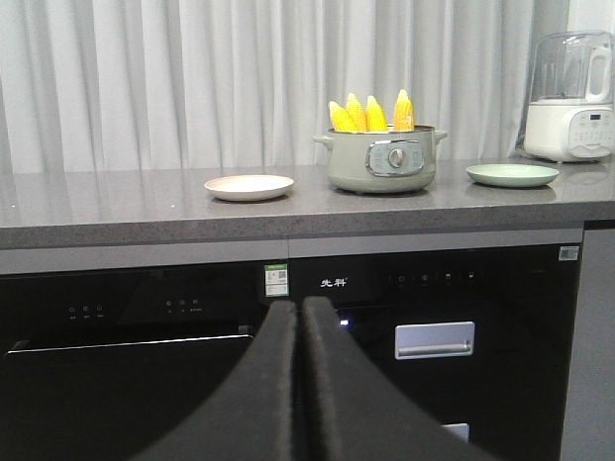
Q: Checking: how far is the spot at pixel (442, 254) from my camera right now?
A: approximately 95.6 centimeters
Q: Need the farther of the pale green electric pot @ (383, 160) and the corn @ (373, 113) from the camera.
A: the corn
Q: Guess how far the spot at pixel (525, 384) is from the lens.
A: approximately 105.7 centimeters
Q: Along the viewing direction, how far away is the spot at pixel (311, 120)?
A: approximately 146.6 centimeters
Q: What's the distance from my viewpoint to the spot at pixel (493, 347)?
A: approximately 102.5 centimeters
Q: is the camera less than 200 centimeters away from the spot at pixel (60, 89)
A: yes
Q: Camera-to-spot at pixel (453, 100) range?
A: approximately 149.8 centimeters
Q: What's the distance from my viewpoint to the spot at pixel (539, 375)?
A: approximately 105.4 centimeters
